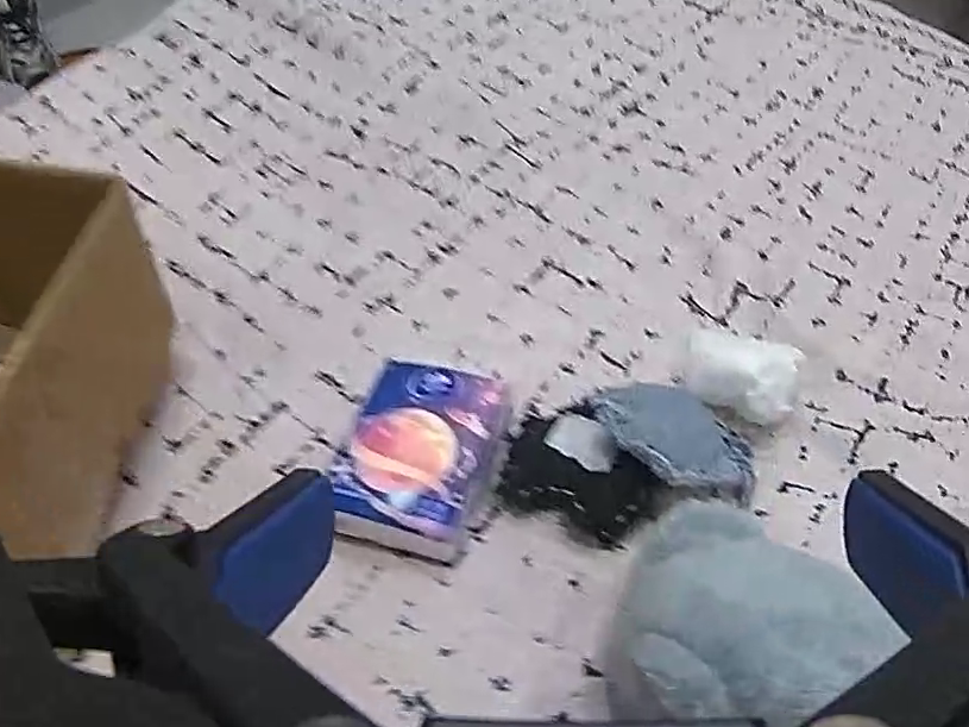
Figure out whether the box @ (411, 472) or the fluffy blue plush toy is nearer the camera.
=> the fluffy blue plush toy
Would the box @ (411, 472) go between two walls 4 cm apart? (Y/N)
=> N
